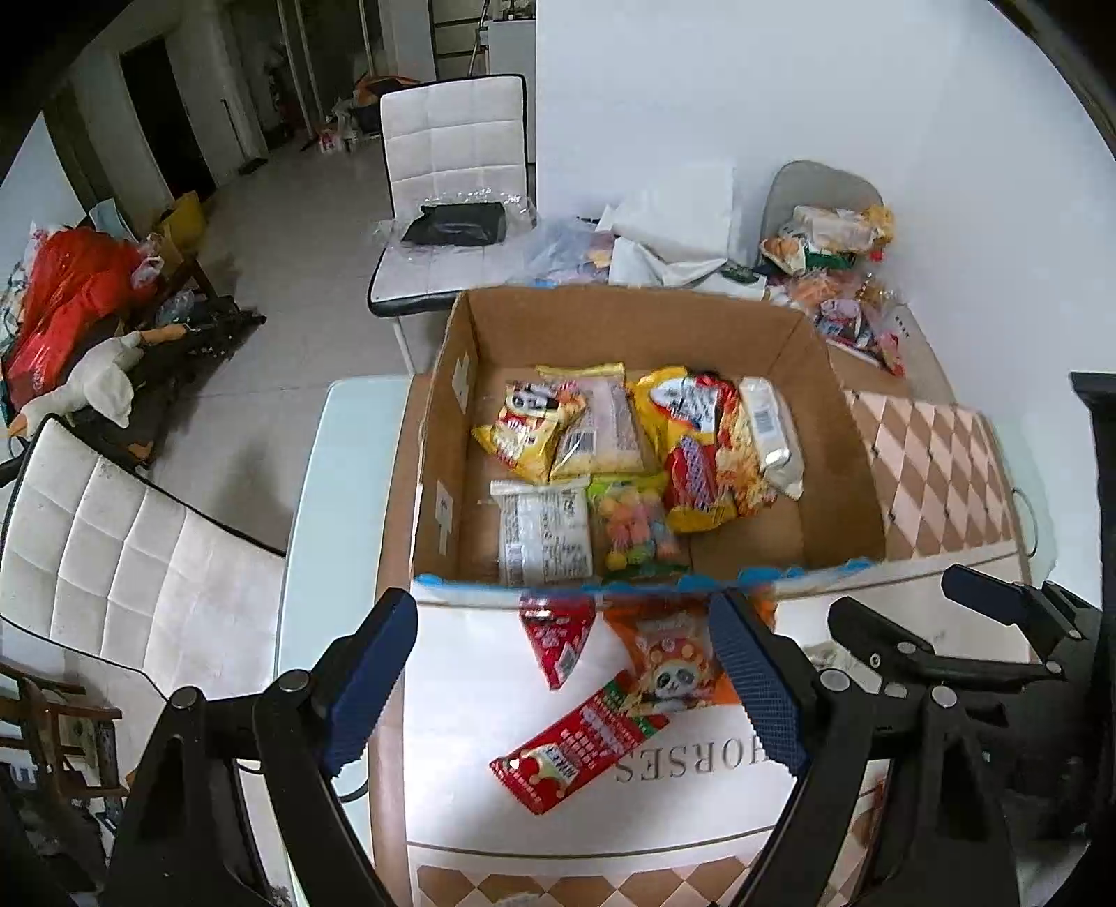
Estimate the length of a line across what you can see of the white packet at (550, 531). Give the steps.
True span ≈ 7.1 cm
Opposite edges: (500, 534), (589, 530)
Span in the image = √((589 - 500)² + (534 - 530)²) = 89 px
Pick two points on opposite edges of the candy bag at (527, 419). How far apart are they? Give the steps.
True span ≈ 8.1 cm
Opposite edges: (505, 464), (547, 382)
Span in the image = √((547 - 505)² + (464 - 382)²) = 92 px
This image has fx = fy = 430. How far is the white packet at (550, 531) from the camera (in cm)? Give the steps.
Depth = focal length × true span / span in the image = 430 × 7.1 / 89 = 34.3 cm
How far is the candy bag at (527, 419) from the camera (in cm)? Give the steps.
Depth = focal length × true span / span in the image = 430 × 8.1 / 92 = 37.9 cm
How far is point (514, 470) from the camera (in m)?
0.365
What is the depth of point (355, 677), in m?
0.074
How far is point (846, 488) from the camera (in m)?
0.303
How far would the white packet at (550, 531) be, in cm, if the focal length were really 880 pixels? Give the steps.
Depth = focal length × true span / span in the image = 880 × 7.1 / 89 = 70.2 cm
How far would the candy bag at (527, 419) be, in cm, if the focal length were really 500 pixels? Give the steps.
Depth = focal length × true span / span in the image = 500 × 8.1 / 92 = 44.0 cm
